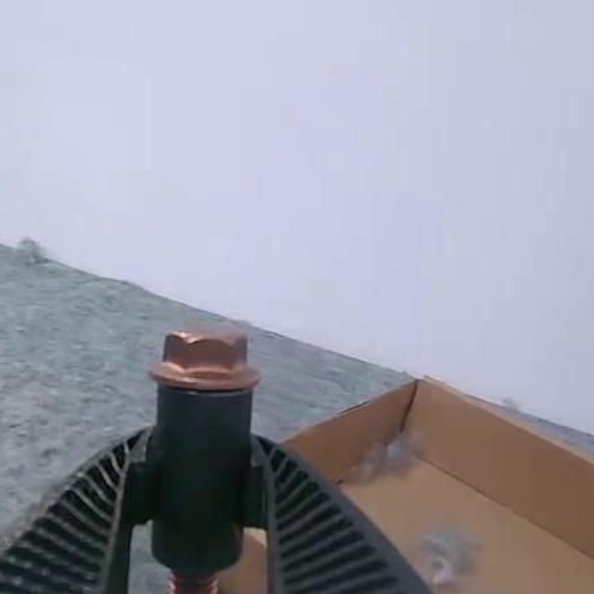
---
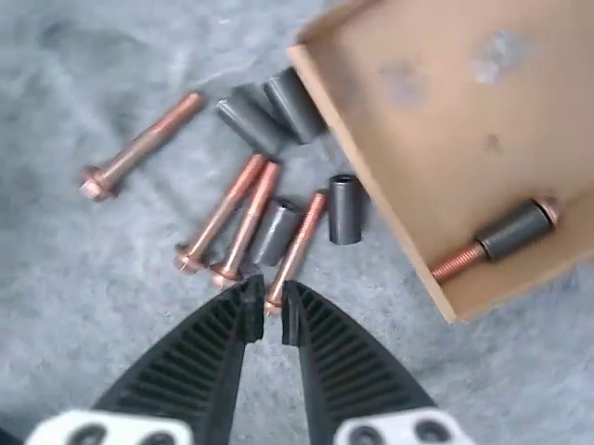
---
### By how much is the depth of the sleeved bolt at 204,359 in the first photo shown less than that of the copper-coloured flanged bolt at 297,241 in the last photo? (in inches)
5

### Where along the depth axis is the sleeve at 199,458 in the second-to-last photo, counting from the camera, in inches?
5

